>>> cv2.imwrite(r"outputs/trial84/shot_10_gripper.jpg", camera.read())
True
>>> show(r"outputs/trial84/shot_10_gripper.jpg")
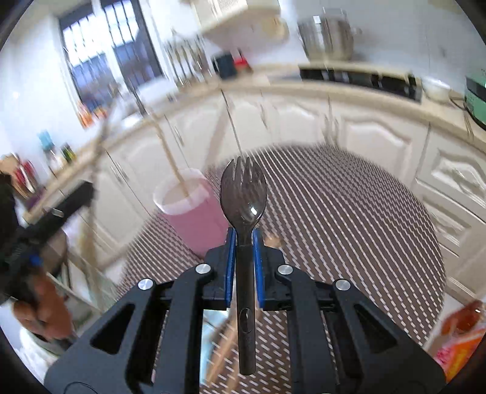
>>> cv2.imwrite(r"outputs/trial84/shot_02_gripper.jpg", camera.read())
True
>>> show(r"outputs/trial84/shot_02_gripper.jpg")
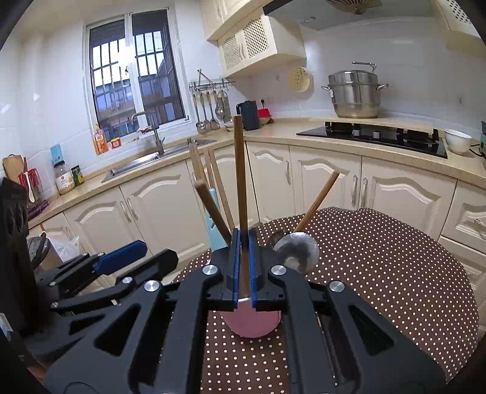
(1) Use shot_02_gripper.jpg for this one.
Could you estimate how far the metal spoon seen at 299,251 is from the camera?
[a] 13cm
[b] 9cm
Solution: a
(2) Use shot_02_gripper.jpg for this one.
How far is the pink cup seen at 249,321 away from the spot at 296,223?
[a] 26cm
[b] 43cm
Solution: a
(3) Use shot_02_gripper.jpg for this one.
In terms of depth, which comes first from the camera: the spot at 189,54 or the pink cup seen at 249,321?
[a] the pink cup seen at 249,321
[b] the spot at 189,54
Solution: a
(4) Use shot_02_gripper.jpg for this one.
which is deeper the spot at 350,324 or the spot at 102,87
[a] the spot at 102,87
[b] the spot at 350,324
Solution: a
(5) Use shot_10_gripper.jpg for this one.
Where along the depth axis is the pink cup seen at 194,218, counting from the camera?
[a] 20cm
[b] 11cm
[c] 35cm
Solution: a
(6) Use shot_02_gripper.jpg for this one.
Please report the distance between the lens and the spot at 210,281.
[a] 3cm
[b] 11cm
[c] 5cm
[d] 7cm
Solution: d
